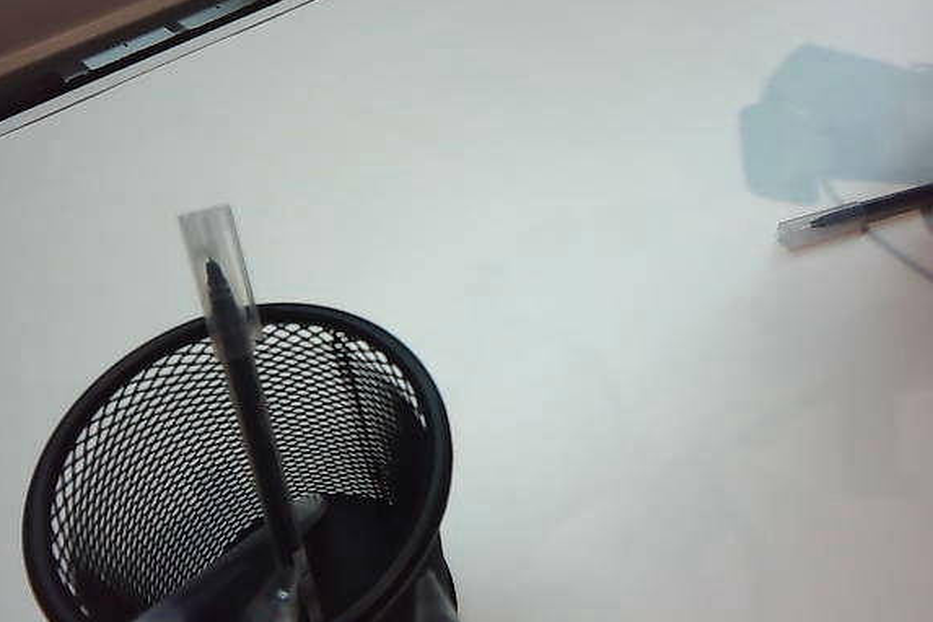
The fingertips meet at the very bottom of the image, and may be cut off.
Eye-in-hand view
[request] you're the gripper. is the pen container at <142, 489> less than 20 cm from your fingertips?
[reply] yes
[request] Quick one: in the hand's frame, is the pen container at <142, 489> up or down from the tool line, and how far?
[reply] down: 5.3 cm
